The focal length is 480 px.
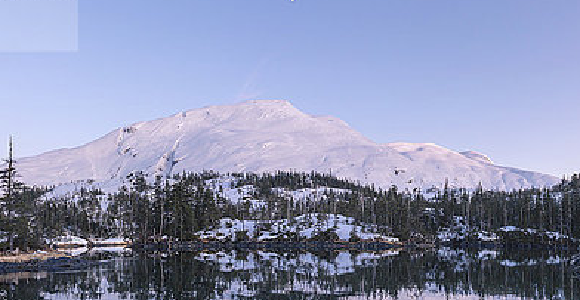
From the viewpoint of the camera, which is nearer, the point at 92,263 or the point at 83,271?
the point at 83,271

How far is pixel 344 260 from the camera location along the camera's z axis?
77.9 m

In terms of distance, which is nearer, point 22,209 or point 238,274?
point 238,274

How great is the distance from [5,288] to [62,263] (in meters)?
26.5

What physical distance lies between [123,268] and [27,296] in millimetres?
26522

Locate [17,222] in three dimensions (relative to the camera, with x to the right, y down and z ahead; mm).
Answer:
(-38171, 10186, 68087)

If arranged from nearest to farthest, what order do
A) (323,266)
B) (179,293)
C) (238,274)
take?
1. (179,293)
2. (238,274)
3. (323,266)

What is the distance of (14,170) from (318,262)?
46.8m

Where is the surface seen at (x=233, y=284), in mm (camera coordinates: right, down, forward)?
(-4842, 11483, 40874)

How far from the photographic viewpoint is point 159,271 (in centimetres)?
5491

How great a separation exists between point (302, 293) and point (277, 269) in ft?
73.6

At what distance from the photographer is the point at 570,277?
46.5 meters

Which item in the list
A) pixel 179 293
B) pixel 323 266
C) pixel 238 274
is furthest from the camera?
pixel 323 266

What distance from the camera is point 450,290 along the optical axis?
122 feet

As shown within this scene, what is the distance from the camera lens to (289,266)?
6233 centimetres

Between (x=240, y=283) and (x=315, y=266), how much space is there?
22668mm

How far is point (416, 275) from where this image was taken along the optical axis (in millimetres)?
50432

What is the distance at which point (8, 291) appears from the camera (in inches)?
1444

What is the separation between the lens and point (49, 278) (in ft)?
155

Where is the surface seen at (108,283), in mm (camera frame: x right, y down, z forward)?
(-16118, 11869, 42914)

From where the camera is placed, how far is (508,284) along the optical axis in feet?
135

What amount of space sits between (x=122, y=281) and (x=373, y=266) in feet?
109

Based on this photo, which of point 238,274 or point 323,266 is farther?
point 323,266
